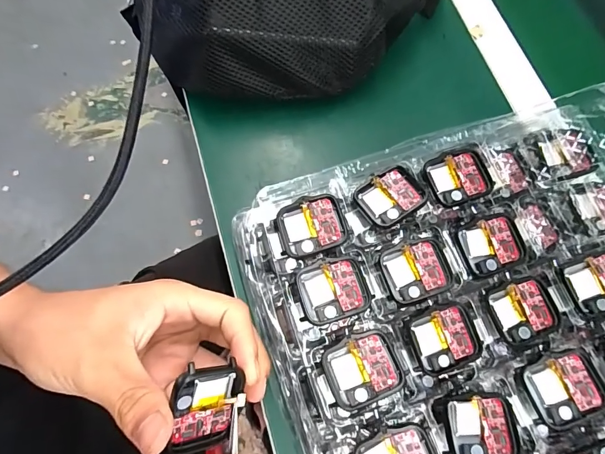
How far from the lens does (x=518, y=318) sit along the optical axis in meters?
0.244

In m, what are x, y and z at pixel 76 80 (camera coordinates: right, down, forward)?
(-0.704, -0.458, 1.188)

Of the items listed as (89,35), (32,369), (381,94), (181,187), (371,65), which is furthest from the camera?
(89,35)

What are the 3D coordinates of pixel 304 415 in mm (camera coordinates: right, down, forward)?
(2, 124, 249)

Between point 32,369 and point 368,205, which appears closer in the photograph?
point 32,369

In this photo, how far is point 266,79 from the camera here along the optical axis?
330 mm

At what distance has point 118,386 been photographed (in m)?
0.181

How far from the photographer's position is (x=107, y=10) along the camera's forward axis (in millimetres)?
1245

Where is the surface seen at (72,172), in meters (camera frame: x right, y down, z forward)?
(-0.661, -0.156, 1.097)

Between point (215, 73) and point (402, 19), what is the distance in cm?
17.4

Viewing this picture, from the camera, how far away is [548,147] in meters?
0.287

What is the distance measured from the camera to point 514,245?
0.258 m

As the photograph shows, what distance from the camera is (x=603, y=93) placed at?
28.4 cm

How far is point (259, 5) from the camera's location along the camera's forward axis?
297 millimetres

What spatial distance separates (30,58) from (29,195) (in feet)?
1.528

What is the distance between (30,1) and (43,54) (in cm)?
21.3

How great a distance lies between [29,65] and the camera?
47.13 inches

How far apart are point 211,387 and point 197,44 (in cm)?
26.5

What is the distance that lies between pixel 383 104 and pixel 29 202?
1.115 m

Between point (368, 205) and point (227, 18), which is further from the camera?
point (227, 18)

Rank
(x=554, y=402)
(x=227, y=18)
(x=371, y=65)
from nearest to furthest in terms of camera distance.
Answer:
(x=554, y=402), (x=227, y=18), (x=371, y=65)

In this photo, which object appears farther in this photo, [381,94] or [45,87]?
[45,87]

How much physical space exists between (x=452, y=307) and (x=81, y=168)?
113.7cm
